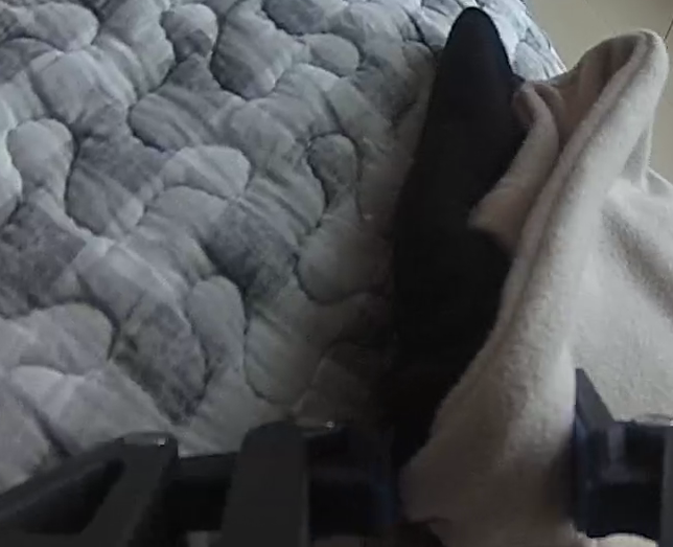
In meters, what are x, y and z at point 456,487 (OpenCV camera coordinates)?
(0.018, 0.034, 0.121)

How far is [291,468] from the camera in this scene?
0.307 ft

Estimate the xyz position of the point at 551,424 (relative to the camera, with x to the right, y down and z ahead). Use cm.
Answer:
(3.2, 2.4, 11.6)

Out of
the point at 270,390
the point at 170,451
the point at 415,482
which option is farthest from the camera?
the point at 270,390

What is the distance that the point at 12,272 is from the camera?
5.09 inches

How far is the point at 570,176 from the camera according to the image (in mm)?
151

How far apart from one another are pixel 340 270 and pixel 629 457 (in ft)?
0.268

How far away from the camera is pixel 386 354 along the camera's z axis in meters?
0.169

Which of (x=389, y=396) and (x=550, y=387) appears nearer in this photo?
(x=550, y=387)

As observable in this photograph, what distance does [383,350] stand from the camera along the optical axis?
6.64 inches

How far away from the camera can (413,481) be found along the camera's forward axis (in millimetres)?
125

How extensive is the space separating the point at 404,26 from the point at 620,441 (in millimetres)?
143

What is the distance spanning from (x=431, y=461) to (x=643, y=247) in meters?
0.108

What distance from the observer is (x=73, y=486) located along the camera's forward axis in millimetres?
92

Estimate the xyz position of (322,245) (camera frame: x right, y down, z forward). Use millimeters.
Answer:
(-3, -6, 168)

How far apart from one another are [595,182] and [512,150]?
29mm

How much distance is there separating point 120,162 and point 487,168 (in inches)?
3.12

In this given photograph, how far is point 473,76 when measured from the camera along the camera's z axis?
0.631ft

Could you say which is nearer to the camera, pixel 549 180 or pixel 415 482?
pixel 415 482

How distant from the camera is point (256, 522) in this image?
0.081 metres

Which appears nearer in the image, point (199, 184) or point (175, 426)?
point (175, 426)

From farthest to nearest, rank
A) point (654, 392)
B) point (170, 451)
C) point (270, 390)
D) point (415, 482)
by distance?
point (654, 392), point (270, 390), point (415, 482), point (170, 451)

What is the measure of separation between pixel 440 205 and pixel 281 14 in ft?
0.214
